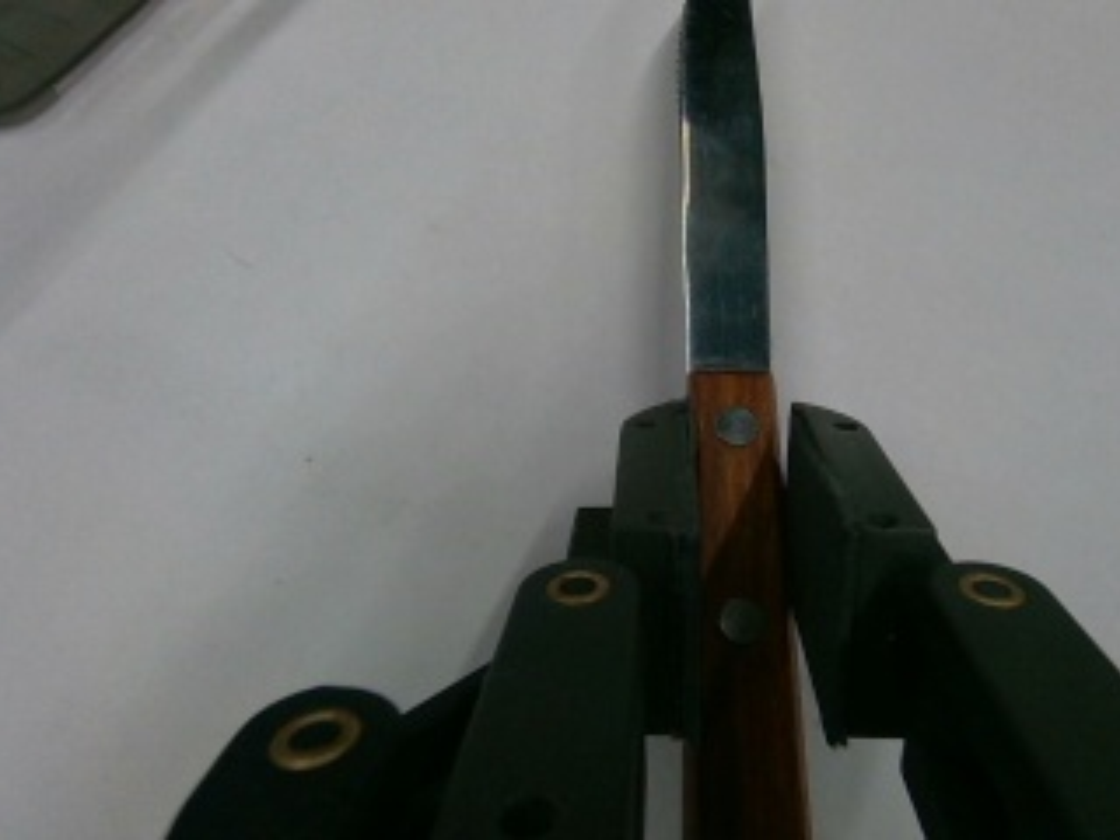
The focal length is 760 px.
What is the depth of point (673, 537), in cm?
7.5
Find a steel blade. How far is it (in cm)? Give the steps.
Location: (726, 260)
Opposite edges: (685, 186), (766, 184)
Span in pixels = √((766 − 685)² + (186 − 184)²) = 81 px
Physical span ≈ 1.2 cm
Distance = focal length × physical span / span in pixels = 760 × 1.2 / 81 = 11.3 cm
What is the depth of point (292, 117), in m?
0.162
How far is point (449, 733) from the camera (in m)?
0.064
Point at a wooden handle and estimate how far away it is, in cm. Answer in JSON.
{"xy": [747, 761], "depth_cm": 8.1}
